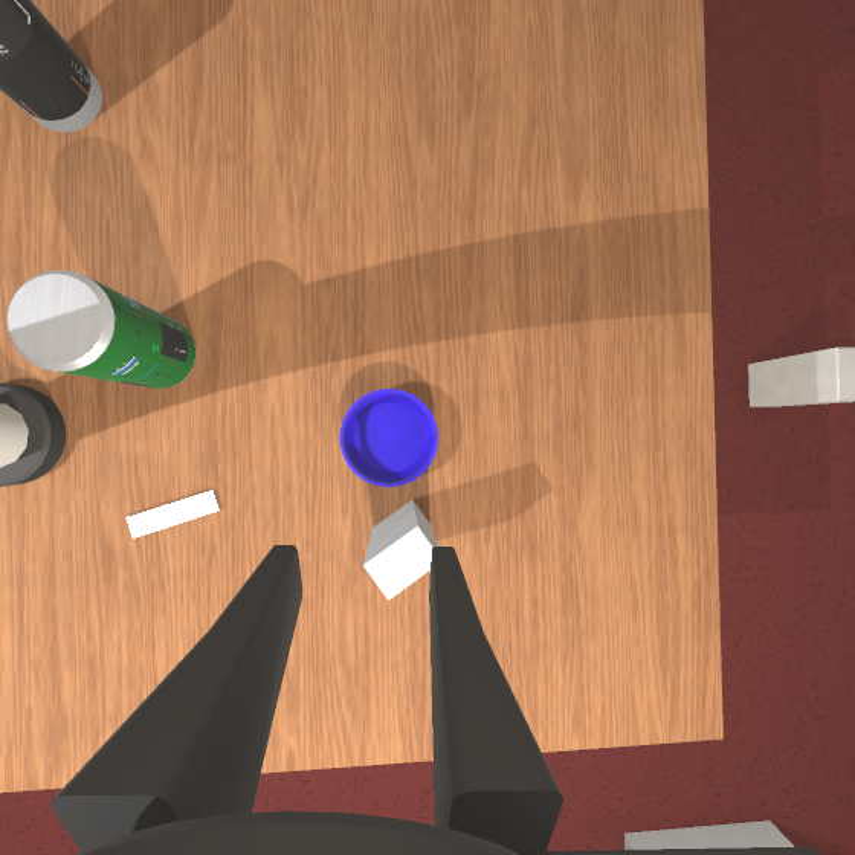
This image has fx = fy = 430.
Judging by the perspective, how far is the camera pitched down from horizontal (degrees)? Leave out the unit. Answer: 86
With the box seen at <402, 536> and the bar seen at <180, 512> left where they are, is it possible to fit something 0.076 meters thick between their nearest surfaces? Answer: Yes
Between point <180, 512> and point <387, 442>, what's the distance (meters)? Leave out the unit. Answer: 0.199
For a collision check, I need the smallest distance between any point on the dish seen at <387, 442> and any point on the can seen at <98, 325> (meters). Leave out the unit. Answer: 0.148
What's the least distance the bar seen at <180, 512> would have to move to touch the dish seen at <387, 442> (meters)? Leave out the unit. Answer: 0.127
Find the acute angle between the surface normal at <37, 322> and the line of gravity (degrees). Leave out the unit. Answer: 0
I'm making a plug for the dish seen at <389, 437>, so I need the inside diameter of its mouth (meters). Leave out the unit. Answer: 0.082
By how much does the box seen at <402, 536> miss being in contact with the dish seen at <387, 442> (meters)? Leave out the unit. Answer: 0.019
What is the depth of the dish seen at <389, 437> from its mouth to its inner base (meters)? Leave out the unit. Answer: 0.021
